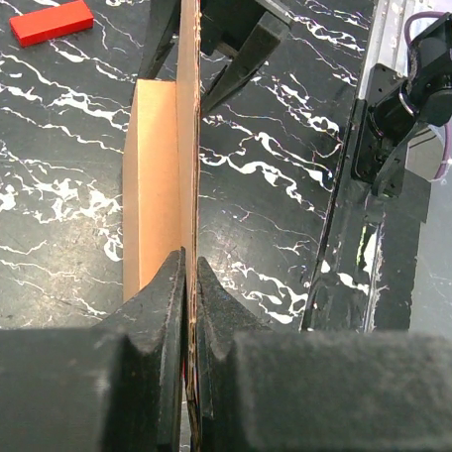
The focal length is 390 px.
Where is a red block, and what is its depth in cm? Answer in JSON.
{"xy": [56, 21], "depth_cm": 42.5}
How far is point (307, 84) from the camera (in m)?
0.512
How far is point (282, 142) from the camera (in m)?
0.470
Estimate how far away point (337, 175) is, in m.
0.481
